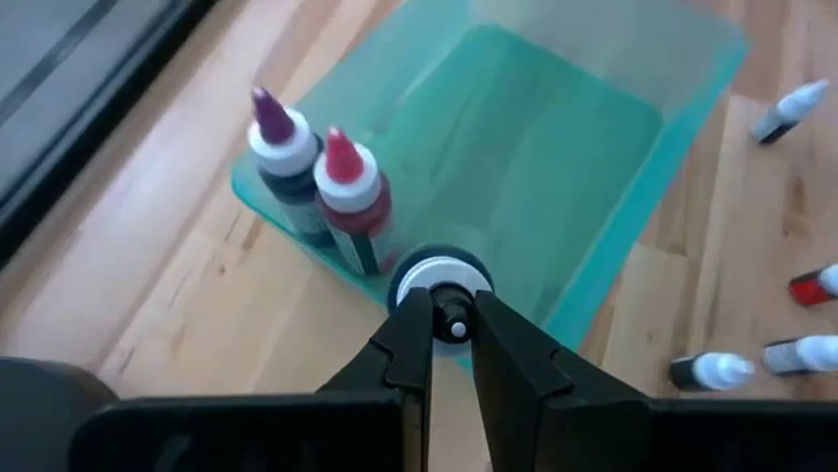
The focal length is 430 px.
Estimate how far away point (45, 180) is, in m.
0.276
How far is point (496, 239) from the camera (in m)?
0.273
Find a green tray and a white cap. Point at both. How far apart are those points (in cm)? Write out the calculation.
Green tray: pixel (525, 106), depth ≈ 31.3 cm
White cap: pixel (723, 369), depth ≈ 20.2 cm
Difference in the image plane ≈ 17.4 cm
Depth difference = 31.3 - 20.2 = 11.1 cm
Straight-line distance = √(difference in the image plane² + depth difference²) = √(17.4² + 11.1²) = 20.6 cm
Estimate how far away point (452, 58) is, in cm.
33.1
